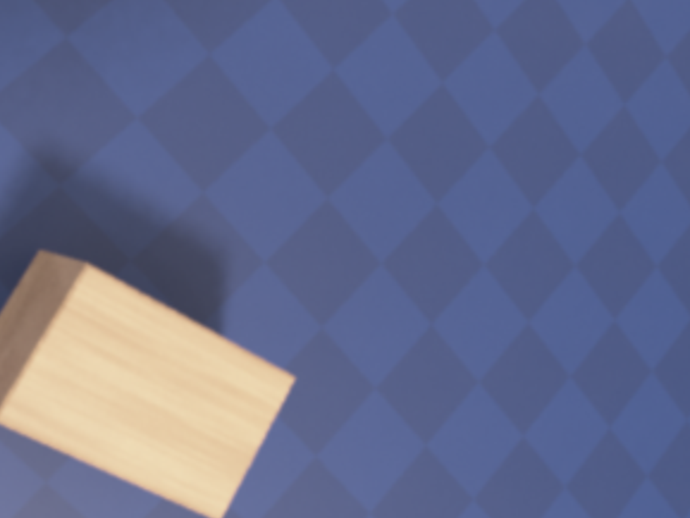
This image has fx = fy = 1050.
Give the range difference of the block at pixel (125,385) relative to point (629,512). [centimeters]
-10.7 cm
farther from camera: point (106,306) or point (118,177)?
point (118,177)
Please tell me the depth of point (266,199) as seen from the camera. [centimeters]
23.6 cm
